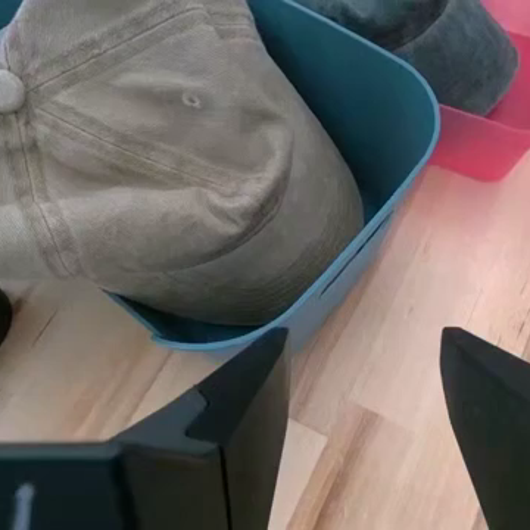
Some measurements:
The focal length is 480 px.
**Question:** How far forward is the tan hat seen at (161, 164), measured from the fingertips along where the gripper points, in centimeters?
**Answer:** 12

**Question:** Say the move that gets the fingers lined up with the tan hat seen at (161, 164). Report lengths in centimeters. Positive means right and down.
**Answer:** (-9, -3)

